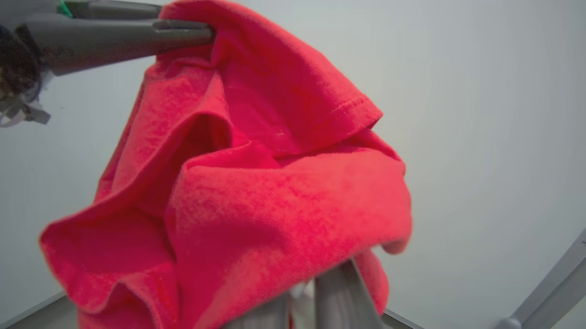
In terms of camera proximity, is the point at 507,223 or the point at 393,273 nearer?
the point at 507,223

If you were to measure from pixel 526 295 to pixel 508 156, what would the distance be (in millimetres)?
325

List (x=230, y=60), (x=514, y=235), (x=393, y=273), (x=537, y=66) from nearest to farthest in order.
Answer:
(x=230, y=60) < (x=537, y=66) < (x=514, y=235) < (x=393, y=273)

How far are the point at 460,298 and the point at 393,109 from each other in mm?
492

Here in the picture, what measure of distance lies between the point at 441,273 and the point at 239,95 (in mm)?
650

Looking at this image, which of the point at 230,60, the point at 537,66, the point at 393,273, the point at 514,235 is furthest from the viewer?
the point at 393,273

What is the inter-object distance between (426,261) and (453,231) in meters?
0.106

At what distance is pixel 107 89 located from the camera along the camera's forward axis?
45.9 cm

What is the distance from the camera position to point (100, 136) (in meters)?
0.477

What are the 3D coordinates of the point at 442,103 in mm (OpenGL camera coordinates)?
(313, 125, -458)

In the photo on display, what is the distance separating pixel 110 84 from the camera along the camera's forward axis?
0.460m

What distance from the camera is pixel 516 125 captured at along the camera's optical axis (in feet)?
1.352

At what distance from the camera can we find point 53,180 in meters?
0.427

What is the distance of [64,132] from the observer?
1.374ft

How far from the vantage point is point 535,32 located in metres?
0.365

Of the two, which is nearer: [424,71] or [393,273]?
[424,71]

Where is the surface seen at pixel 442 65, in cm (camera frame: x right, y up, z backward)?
(30.1, 19.8, -44.1)

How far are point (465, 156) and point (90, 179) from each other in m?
0.821

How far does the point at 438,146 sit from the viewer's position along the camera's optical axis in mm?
481

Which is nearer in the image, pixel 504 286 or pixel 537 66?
pixel 537 66

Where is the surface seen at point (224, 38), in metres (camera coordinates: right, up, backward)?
(-0.040, 0.073, -0.129)

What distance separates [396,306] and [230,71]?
741 mm

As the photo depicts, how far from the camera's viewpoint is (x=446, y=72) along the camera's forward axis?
442 mm
